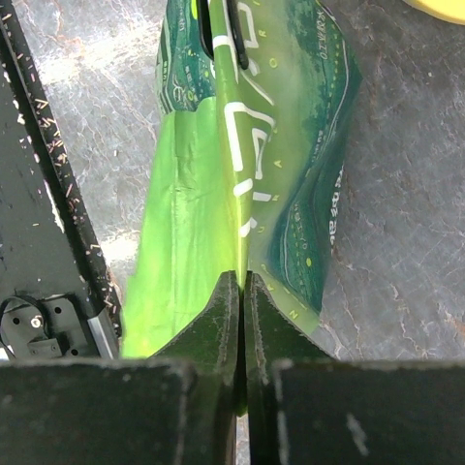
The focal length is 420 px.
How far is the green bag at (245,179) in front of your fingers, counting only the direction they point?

6 mm

